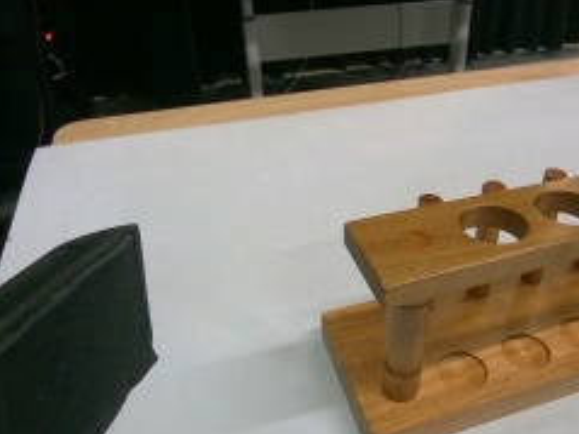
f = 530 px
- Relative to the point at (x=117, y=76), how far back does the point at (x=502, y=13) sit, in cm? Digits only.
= 40
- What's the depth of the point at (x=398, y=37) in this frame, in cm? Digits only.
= 183
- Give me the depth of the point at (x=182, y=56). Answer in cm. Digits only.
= 168
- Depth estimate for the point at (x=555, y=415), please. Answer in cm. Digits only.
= 20
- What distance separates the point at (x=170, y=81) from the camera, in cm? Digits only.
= 177
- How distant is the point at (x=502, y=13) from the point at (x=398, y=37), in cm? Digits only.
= 84
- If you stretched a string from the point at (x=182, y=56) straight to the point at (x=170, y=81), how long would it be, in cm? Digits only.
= 12
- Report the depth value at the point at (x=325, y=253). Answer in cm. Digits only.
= 30
